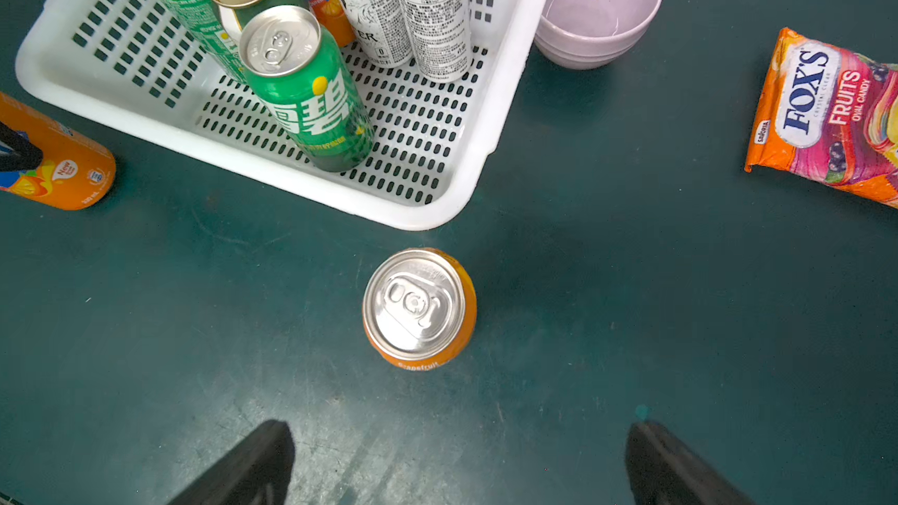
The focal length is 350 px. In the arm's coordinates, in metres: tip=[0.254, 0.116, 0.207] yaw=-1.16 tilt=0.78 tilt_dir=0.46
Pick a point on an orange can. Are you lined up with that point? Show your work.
Orange can: pixel (419, 301)
Where the gripper would land if lowered vertically: (463, 394)
Error right in the picture ≈ -0.022 m
Error up in the picture ≈ 0.050 m
Picture right, in the arm's axes = (cos(yaw), sin(yaw)) = (cos(-1.16), sin(-1.16)) = (0.399, -0.917)
Picture up, in the arm's axes = (-sin(yaw), cos(yaw)) = (0.917, 0.399)
Move = error right × picture right + error up × picture up = -0.022 × (0.399, -0.917) + 0.050 × (0.917, 0.399) = (0.037, 0.040) m
Target = tip + move = (0.254, 0.116) + (0.037, 0.040) = (0.291, 0.156) m
Distance to move = √(0.037² + 0.040²) = 0.054 m
Lined up (within 0.02 m)? 0.054 ≥ 0.02, so no
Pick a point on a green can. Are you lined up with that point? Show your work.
Green can: pixel (297, 73)
Where the gripper would land if lowered vertically: (463, 394)
Error right in the picture ≈ -0.106 m
Error up in the picture ≈ 0.186 m
Picture right, in the arm's axes = (cos(yaw), sin(yaw)) = (cos(-1.16), sin(-1.16)) = (0.399, -0.917)
Picture up, in the arm's axes = (-sin(yaw), cos(yaw)) = (0.917, 0.399)
Move = error right × picture right + error up × picture up = -0.106 × (0.399, -0.917) + 0.186 × (0.917, 0.399) = (0.128, 0.171) m
Target = tip + move = (0.254, 0.116) + (0.128, 0.171) = (0.382, 0.287) m
Distance to move = √(0.128² + 0.171²) = 0.214 m
Lined up (within 0.02 m)? 0.214 ≥ 0.02, so no
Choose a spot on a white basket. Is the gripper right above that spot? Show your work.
White basket: pixel (110, 58)
Where the gripper would land if lowered vertically: (463, 394)
Error right in the picture ≈ -0.299 m
Error up in the picture ≈ 0.246 m
Picture right, in the arm's axes = (cos(yaw), sin(yaw)) = (cos(-1.16), sin(-1.16)) = (0.399, -0.917)
Picture up, in the arm's axes = (-sin(yaw), cos(yaw)) = (0.917, 0.399)
Move = error right × picture right + error up × picture up = -0.299 × (0.399, -0.917) + 0.246 × (0.917, 0.399) = (0.106, 0.372) m
Target = tip + move = (0.254, 0.116) + (0.106, 0.372) = (0.360, 0.488) m
Distance to move = √(0.106² + 0.372²) = 0.387 m
Lined up (within 0.02 m)? 0.387 ≥ 0.02, so no
